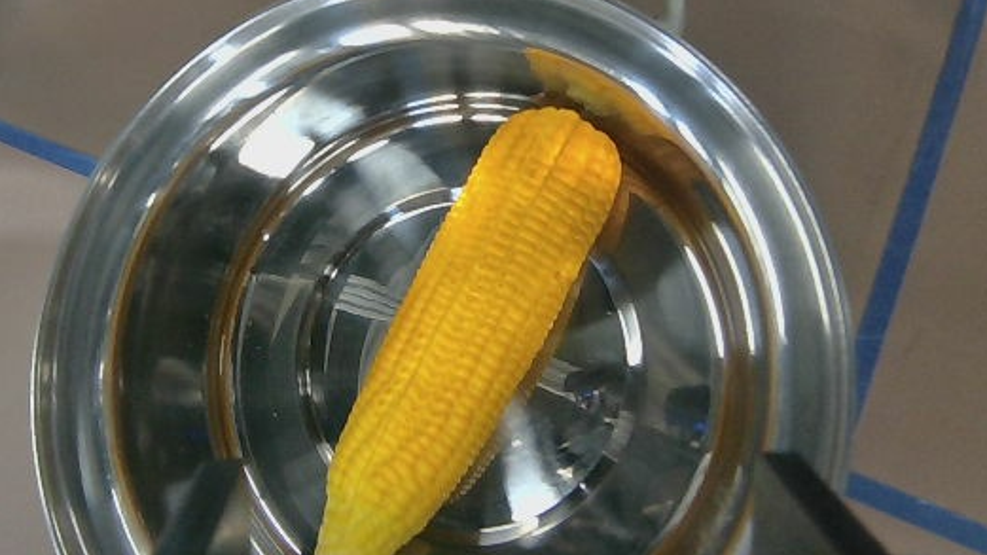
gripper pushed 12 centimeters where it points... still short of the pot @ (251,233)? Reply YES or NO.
YES
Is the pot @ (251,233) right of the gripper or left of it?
Left, that's it.
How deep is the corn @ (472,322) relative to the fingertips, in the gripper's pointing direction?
It's 0.129 meters.
